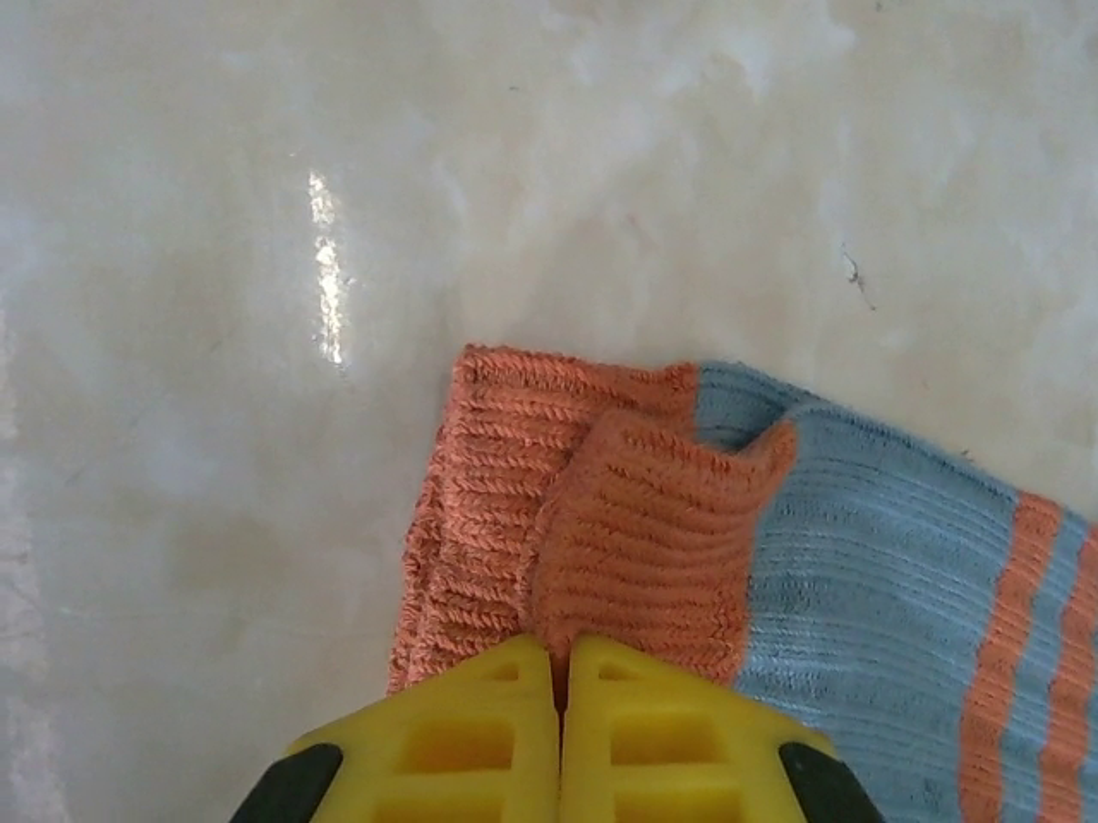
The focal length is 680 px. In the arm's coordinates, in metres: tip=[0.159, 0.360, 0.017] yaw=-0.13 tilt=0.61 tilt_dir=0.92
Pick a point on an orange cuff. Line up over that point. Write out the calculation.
Orange cuff: at (575, 516)
Spot straight below the gripper: (532, 656)
Offset right in the image ≈ 0.001 m
Offset up in the image ≈ 0.021 m
Image right, in the arm's axes = (cos(yaw), sin(yaw)) = (cos(-0.13), sin(-0.13)) = (0.992, -0.130)
Image up, in the arm's axes = (-sin(yaw), cos(yaw)) = (0.130, 0.992)
Move = offset right × image right + offset up × image up = 0.001 × (0.992, -0.130) + 0.021 × (0.130, 0.992) = (0.004, 0.021) m
New position = tip + move = (0.159, 0.360) + (0.004, 0.021) = (0.163, 0.381) m
Distance to move = √(0.004² + 0.021²) = 0.021 m
Lined up before moving (within 0.02 m)? 0.021 ≥ 0.02, so no
